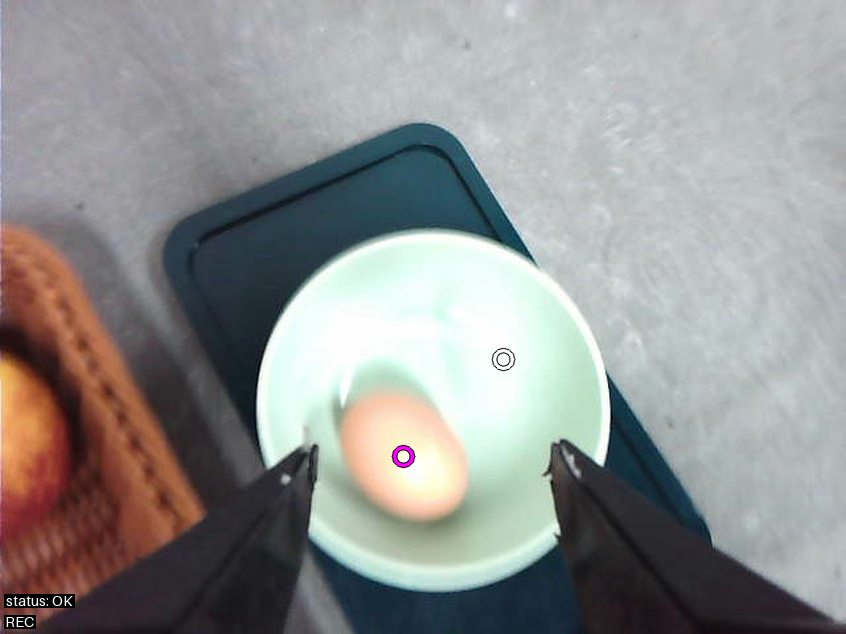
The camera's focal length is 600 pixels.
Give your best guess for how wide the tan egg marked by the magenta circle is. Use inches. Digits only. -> 2.6
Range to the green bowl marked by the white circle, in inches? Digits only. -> 11.4
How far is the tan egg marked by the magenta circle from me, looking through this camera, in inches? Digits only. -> 10.0
